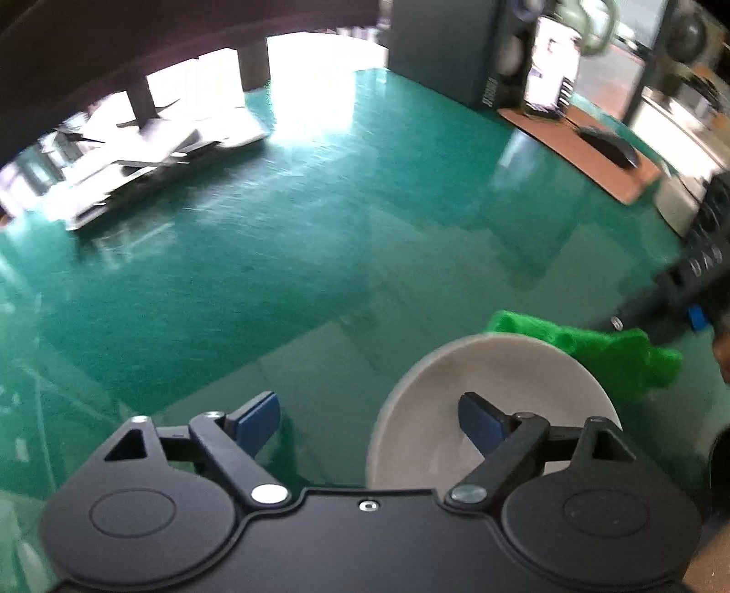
I'd like the distance from the camera to the black mouse at <612, 143>. (in mm)
Answer:
330
I'd like the distance from the camera to pixel <404, 342>. (in mm)
Answer:
188
I'd like the distance from the camera to pixel <106, 234>. (in mm)
Answer:
226
I'd like the distance from the camera to the green table at <283, 255>. (in mm)
Answer:
217
I'd like the distance from the camera to pixel <296, 74>. (in mm)
Answer:
415
I'd like the distance from the camera to pixel <492, 72>. (in mm)
Answer:
322
What's the distance from my viewpoint to the dark box at <442, 46>? (in mm)
Answer:
329
